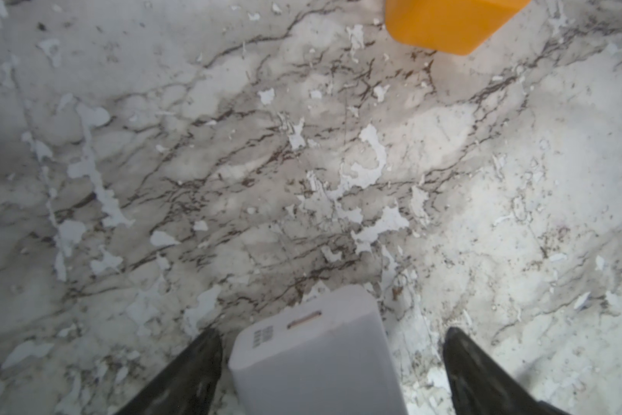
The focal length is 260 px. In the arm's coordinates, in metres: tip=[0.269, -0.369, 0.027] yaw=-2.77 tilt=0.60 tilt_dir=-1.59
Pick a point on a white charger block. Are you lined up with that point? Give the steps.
White charger block: pixel (314, 360)
Going straight down, the gripper lands at: (328, 337)
Gap right in the picture: about -0.008 m
Gap up in the picture: about 0.001 m
Picture right, in the arm's axes = (cos(yaw), sin(yaw)) = (cos(-2.77), sin(-2.77)) = (-0.932, -0.363)
Picture up, in the arm's axes = (-sin(yaw), cos(yaw)) = (0.363, -0.932)
Move = gap right * picture right + gap up * picture up = -0.008 * (-0.932, -0.363) + 0.001 * (0.363, -0.932) = (0.008, 0.002) m
Goal = tip + move = (0.269, -0.369) + (0.008, 0.002) = (0.277, -0.367) m
Length of the move = sqrt(0.008^2 + 0.002^2) = 0.008 m
Lined up (within 0.02 m)? 0.008 < 0.02, so yes
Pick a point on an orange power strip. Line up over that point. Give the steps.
Orange power strip: pixel (458, 0)
Going straight down, the gripper lands at: (328, 337)
Gap right in the picture: about 0.044 m
Gap up in the picture: about 0.115 m
Picture right, in the arm's axes = (cos(yaw), sin(yaw)) = (cos(-2.77), sin(-2.77)) = (-0.932, -0.363)
Picture up, in the arm's axes = (-sin(yaw), cos(yaw)) = (0.363, -0.932)
Move = gap right * picture right + gap up * picture up = 0.044 * (-0.932, -0.363) + 0.115 * (0.363, -0.932) = (0.001, -0.123) m
Goal = tip + move = (0.269, -0.369) + (0.001, -0.123) = (0.270, -0.492) m
Length of the move = sqrt(0.001^2 + (-0.123)^2) = 0.123 m
Lined up to begin with (within 0.02 m)? 0.123 >= 0.02, so no
